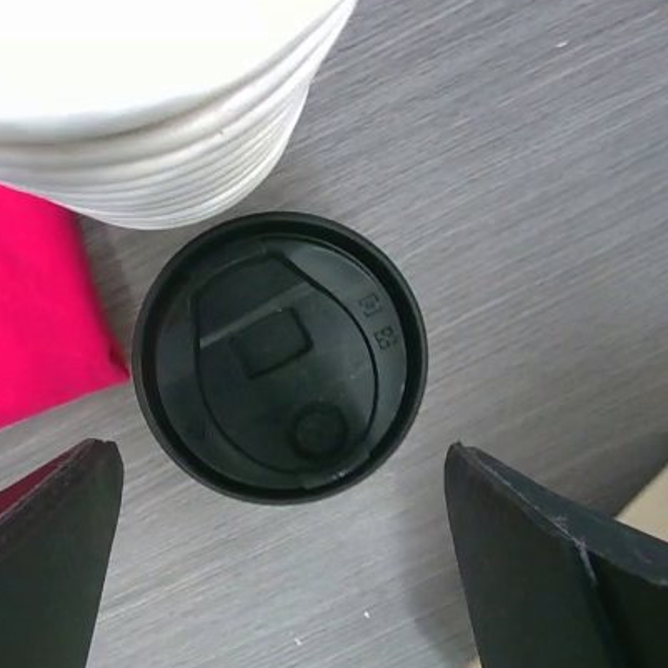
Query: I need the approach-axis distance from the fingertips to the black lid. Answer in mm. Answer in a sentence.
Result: The remaining forward travel before the fingers are even with the black lid is 44 mm.
